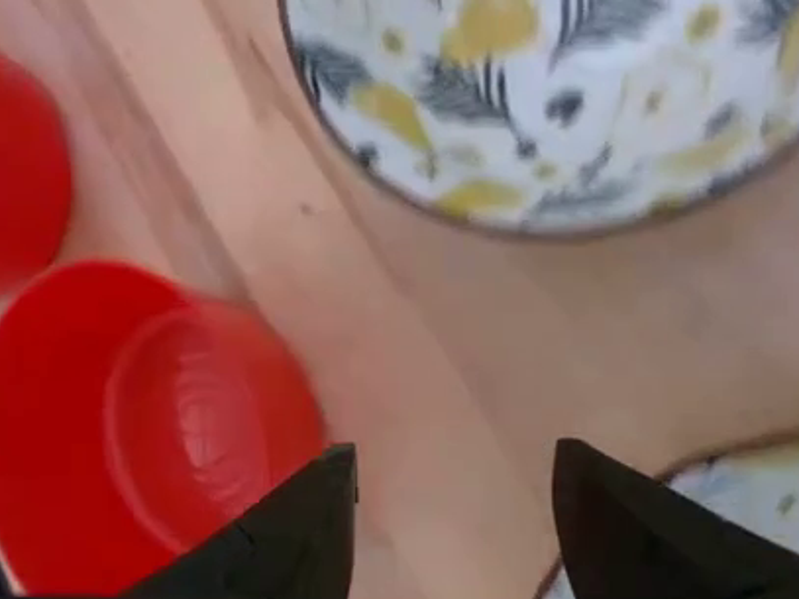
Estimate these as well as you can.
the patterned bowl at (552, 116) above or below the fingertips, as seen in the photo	above
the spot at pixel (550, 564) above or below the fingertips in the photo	below
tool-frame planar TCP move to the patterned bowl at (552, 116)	0.029 m right / 0.056 m up
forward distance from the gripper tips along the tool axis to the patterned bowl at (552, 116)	0.069 m
